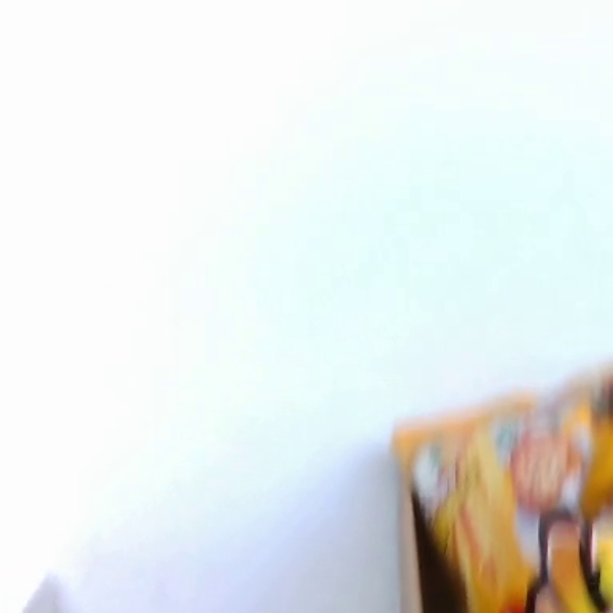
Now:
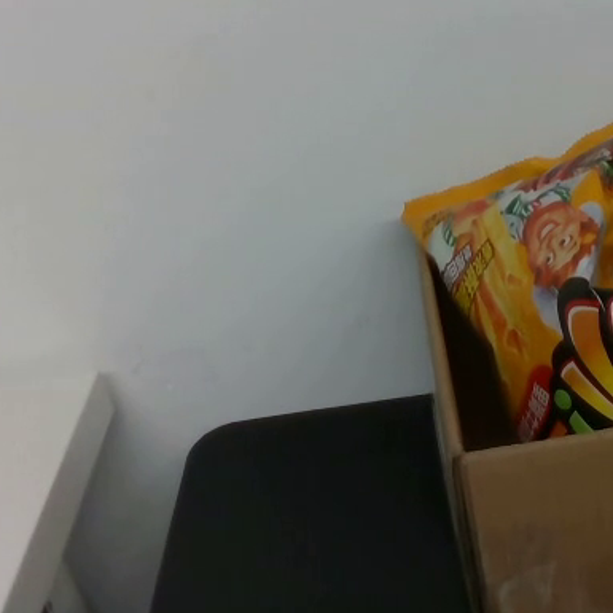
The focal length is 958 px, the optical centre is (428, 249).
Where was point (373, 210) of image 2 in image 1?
[360, 439]
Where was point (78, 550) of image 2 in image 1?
out of view
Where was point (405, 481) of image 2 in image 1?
out of view
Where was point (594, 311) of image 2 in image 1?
[575, 541]
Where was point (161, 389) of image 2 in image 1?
[107, 606]
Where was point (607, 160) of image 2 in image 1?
[596, 403]
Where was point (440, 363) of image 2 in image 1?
[412, 585]
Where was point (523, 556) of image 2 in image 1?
out of view
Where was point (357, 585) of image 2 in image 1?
out of view
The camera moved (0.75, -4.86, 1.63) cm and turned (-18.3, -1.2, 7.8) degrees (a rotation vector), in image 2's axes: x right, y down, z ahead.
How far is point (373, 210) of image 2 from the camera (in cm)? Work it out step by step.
Match in image 1: (360, 439)
Lens distortion: small
Without the rotation = (360, 439) rotated by (18.3, 1.2, -7.8) degrees = (386, 137)
Shift in y = 137 - 210 = -73 px
Pixels from centre = 137 - 249 = -112 px
Depth = (focal length * move down - pixels from centre * move ahead) / shift = (958 * (-4.86) - (-112) * 1.63) / (-73) = (-4655.88 - (-182.56)) / (-73) = -4473.32 / (-73) = 61.3 cm
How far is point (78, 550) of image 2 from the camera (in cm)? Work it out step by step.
Match in image 1: out of view, so can't triangulate
Depth by eye: about 72.9 cm
